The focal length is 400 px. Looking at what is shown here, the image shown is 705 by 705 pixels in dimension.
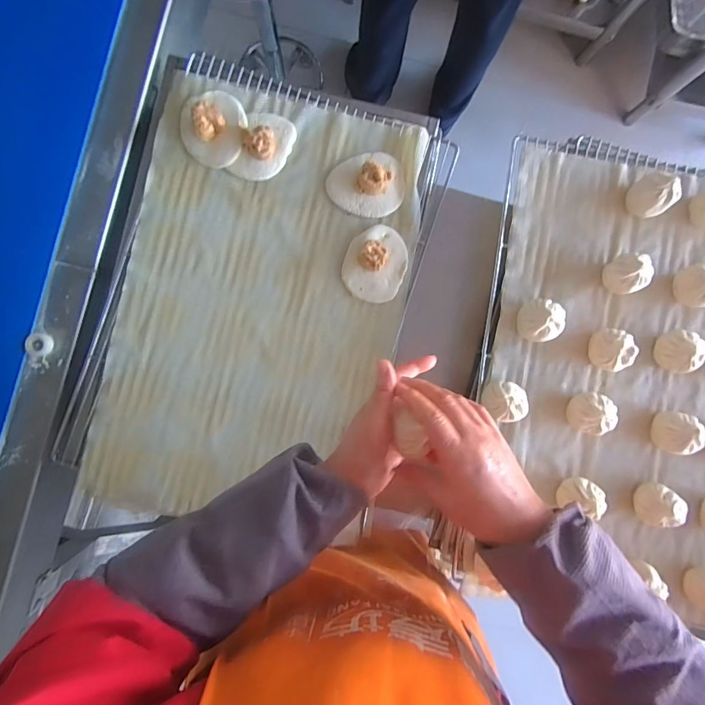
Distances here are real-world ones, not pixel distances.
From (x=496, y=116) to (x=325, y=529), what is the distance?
70.14 inches

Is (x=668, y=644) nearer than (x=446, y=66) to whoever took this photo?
Yes

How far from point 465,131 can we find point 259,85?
4.468 ft

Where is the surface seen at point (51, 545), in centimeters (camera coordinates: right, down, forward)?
(-47.7, 30.6, 63.0)

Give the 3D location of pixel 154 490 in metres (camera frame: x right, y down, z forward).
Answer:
(-0.271, 0.189, 0.544)

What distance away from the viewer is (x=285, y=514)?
33.2cm

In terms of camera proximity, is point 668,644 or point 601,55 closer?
point 668,644

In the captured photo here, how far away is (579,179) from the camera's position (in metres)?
0.536

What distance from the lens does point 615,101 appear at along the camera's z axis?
4.606 ft

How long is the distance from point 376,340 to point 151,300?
0.318 m

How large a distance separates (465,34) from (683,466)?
1.063m

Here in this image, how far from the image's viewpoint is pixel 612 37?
1289 millimetres

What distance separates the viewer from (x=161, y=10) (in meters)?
0.541

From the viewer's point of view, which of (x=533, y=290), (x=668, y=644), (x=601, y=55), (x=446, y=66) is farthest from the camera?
(x=601, y=55)

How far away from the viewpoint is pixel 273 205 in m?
0.553

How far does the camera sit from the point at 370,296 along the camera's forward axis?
0.558m

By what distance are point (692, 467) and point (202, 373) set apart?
2.202 ft

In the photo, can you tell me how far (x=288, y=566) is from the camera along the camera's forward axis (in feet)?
1.100

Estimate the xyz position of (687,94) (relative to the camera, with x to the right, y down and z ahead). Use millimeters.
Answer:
(1130, -872, 1351)

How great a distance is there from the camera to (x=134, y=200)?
1.777 ft

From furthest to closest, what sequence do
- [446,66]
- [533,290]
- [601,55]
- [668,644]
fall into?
1. [601,55]
2. [446,66]
3. [533,290]
4. [668,644]

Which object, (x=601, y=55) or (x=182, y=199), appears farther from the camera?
(x=601, y=55)

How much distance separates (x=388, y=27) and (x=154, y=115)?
2.447 ft
